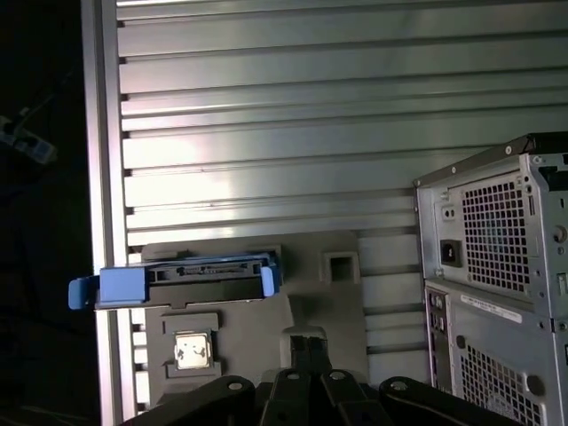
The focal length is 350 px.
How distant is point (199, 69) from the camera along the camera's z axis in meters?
0.37

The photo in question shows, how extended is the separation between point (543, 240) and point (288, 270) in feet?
0.71

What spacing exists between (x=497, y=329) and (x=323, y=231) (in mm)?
173

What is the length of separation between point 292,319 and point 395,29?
323 mm

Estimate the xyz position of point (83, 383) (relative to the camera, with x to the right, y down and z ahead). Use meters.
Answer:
(-0.669, 0.556, 1.160)

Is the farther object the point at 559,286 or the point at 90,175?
the point at 90,175

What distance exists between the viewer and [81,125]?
3.907 ft

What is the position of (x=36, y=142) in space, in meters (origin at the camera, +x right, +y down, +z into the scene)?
(-0.839, -0.255, 1.179)

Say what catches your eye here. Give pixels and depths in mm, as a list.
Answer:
- disk (181, 278): 204 mm
- grey holder (333, 298): 354 mm

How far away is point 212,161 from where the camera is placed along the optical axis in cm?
36.3

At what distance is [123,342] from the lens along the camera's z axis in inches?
13.90

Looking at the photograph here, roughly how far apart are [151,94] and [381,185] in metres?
0.26

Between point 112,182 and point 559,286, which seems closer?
point 559,286

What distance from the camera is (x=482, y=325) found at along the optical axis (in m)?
0.25

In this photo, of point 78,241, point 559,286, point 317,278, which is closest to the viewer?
point 559,286

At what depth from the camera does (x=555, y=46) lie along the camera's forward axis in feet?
1.23

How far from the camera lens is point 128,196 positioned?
36.0cm

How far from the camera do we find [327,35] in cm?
37.0
